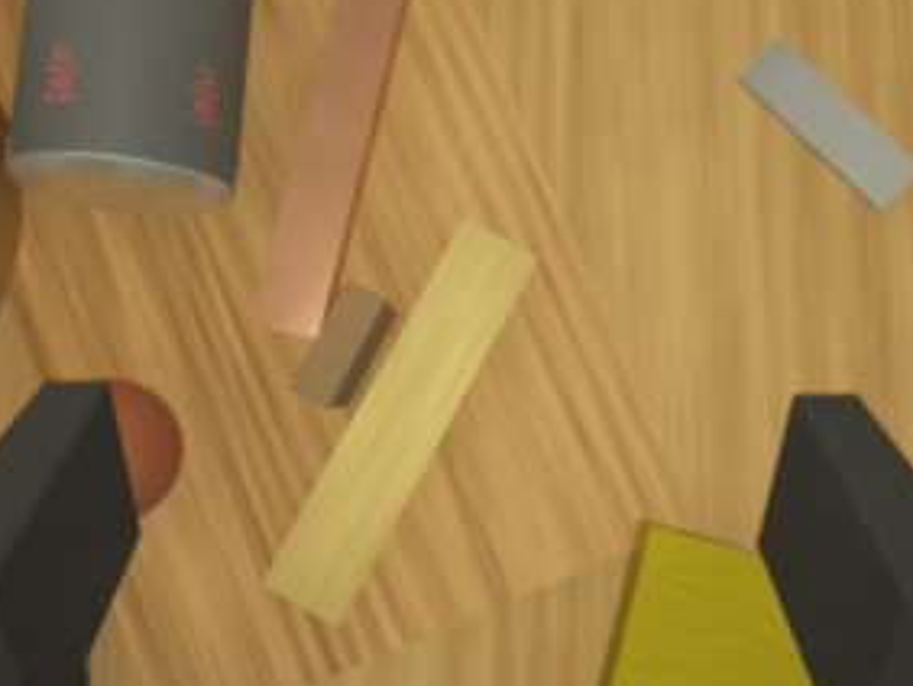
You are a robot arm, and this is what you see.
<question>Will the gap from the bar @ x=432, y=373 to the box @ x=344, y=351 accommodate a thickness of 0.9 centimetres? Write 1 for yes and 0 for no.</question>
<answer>0</answer>
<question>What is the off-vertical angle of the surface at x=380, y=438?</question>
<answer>about 90°</answer>
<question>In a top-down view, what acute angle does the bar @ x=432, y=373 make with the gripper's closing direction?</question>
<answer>about 62°</answer>
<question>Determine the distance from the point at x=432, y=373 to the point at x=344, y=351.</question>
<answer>about 5.1 centimetres</answer>
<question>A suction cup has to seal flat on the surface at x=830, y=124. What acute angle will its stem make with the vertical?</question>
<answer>about 0°</answer>
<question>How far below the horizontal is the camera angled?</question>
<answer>about 87°</answer>
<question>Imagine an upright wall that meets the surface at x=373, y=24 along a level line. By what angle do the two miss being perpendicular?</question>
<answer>about 1°</answer>
